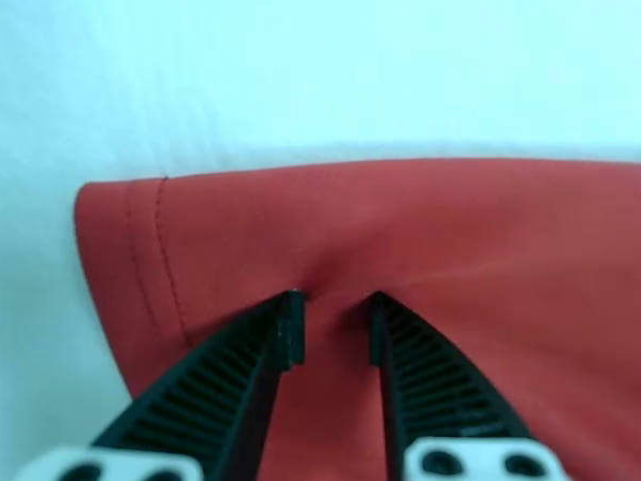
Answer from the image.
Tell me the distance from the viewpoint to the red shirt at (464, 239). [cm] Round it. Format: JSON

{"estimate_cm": 13}

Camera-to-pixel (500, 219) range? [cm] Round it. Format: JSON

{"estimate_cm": 13}

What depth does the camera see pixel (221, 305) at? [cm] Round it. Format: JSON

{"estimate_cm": 13}

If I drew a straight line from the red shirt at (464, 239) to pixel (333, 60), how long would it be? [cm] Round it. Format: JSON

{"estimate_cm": 6}

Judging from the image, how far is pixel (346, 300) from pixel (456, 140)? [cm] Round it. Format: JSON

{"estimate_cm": 5}

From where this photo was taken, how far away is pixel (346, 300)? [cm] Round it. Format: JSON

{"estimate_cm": 13}

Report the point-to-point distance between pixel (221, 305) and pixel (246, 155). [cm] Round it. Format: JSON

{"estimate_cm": 4}

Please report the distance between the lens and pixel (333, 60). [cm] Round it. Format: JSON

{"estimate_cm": 12}

